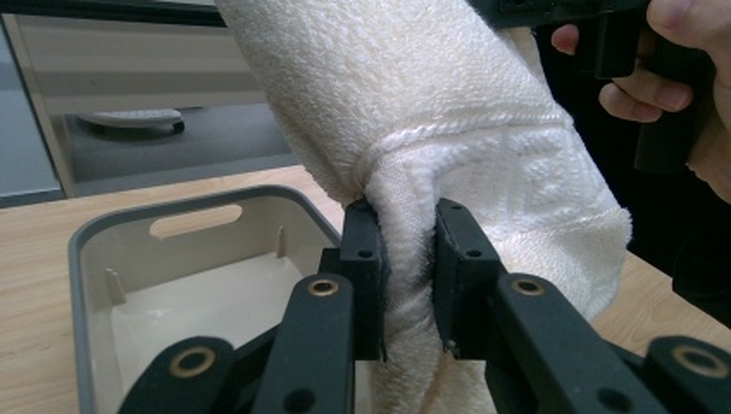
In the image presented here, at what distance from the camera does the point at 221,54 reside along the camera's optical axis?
1347 millimetres

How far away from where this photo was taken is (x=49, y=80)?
1104 millimetres

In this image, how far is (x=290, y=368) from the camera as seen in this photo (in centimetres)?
5.2

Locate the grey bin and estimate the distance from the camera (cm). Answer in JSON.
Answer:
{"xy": [88, 259], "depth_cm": 29.0}

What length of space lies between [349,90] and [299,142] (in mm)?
30

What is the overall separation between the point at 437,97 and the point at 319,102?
0.035 meters

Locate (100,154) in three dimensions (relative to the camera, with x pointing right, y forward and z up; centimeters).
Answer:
(-112.2, 157.1, 22.4)

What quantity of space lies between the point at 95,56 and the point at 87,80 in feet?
0.267

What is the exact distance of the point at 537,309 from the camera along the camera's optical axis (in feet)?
0.210

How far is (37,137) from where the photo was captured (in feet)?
3.766

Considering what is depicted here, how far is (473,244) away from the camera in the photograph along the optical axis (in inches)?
3.19

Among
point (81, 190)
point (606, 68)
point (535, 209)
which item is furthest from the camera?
point (81, 190)

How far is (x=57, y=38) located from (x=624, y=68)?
1.410 m

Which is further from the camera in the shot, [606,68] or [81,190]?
[81,190]

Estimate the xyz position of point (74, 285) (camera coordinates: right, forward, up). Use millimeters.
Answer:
(-192, 245, -52)

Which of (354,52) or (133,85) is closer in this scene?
(354,52)

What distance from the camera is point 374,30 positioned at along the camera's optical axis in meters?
0.108

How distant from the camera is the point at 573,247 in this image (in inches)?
5.32
